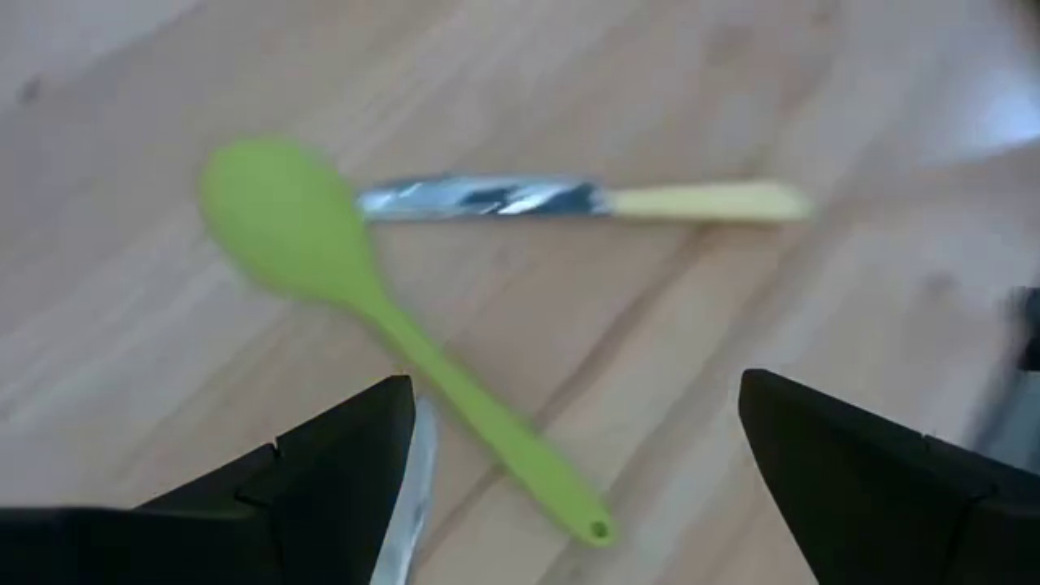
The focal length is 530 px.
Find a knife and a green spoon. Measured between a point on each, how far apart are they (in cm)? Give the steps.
Knife: at (446, 195), depth ≈ 19.9 cm
Green spoon: at (283, 220), depth ≈ 17.4 cm
Difference across the image ≈ 5.2 cm
Depth difference = 19.9 − 17.4 = 2.5 cm
Straight-line distance = √(difference across the image² + depth difference²) = √(5.2² + 2.5²) = 5.8 cm
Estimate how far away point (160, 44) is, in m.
0.165
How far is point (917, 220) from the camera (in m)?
0.316
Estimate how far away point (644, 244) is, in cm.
23.4
